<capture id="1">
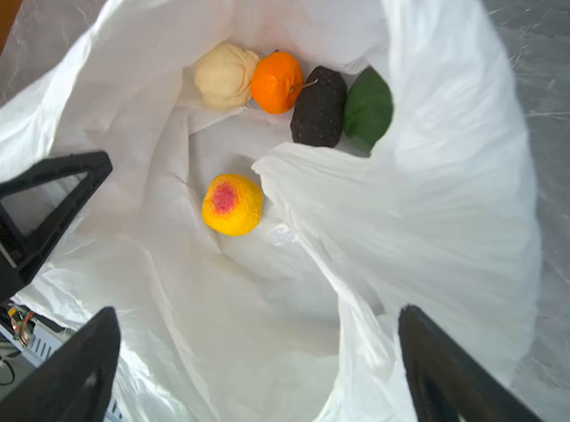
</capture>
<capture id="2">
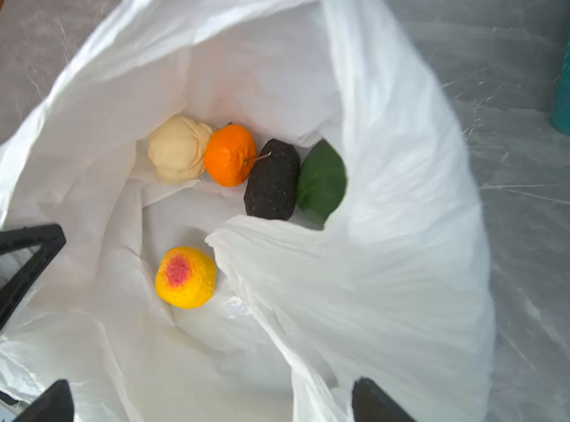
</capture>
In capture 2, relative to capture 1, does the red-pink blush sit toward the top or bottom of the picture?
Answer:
Bottom.
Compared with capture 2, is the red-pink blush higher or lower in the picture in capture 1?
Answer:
Higher.
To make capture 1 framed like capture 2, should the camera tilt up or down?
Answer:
Up.
